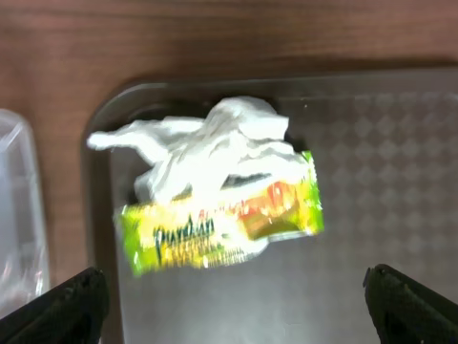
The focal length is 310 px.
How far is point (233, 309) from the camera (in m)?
0.216
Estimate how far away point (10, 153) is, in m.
0.202
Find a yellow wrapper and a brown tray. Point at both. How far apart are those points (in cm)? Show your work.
Yellow wrapper: at (191, 232), depth ≈ 19.6 cm
Brown tray: at (405, 132), depth ≈ 21.8 cm
Difference across the image ≈ 16.2 cm
Depth difference = 21.8 − 19.6 = 2.2 cm
Total distance = √(difference across the image² + depth difference²) = √(16.2² + 2.2²) = 16.3 cm
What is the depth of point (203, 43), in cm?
21.1
